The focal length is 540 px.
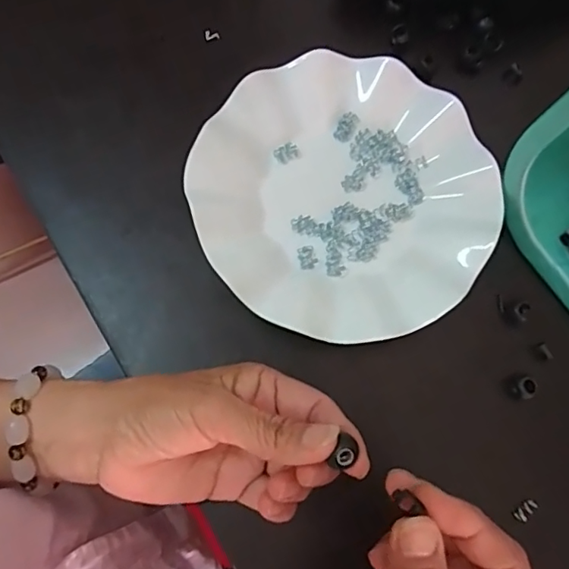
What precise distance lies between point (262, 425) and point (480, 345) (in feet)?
0.60

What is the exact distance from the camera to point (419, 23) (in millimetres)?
381

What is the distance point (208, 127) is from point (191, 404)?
0.18 meters

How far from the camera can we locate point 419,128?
0.36m

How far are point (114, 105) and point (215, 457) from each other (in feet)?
0.79

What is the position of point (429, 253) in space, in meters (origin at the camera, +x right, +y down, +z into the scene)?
(0.090, -0.020, 0.338)

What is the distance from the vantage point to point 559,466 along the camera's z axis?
0.35 meters

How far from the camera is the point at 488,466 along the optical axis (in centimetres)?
36.5

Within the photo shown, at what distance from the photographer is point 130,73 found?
372mm

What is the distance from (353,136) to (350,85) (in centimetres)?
3.3

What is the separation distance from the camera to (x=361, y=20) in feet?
1.29

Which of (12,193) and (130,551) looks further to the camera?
(12,193)

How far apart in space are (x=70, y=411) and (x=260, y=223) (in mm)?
153

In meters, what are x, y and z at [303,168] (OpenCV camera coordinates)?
(0.012, -0.076, 0.353)

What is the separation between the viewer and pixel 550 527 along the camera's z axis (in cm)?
34.1

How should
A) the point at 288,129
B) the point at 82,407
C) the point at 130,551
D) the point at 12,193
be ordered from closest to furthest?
the point at 82,407 < the point at 130,551 < the point at 288,129 < the point at 12,193

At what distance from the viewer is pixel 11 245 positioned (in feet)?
3.14

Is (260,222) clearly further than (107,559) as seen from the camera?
Yes

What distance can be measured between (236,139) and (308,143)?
0.05 metres

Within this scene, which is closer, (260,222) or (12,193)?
(260,222)

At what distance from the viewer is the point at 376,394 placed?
380mm

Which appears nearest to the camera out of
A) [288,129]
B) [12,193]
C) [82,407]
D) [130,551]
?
[82,407]

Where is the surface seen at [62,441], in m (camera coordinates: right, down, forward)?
(-0.107, 0.076, 0.261)
